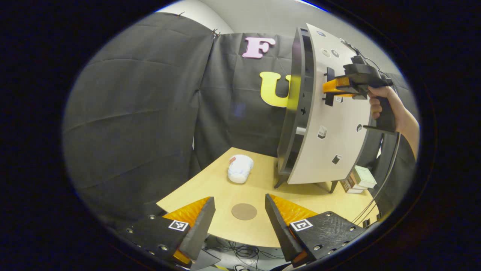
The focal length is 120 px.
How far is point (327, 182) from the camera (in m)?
0.59
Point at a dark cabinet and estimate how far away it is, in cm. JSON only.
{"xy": [297, 112], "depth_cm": 42.3}
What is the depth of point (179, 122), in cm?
84.0
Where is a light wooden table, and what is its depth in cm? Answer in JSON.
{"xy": [222, 184], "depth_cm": 55.7}
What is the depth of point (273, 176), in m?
0.68
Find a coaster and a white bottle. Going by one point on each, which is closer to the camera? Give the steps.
Coaster: at (244, 211), depth ≈ 39.4 cm
White bottle: at (240, 168), depth ≈ 59.0 cm
Depths: 39.4 < 59.0
Closer: coaster
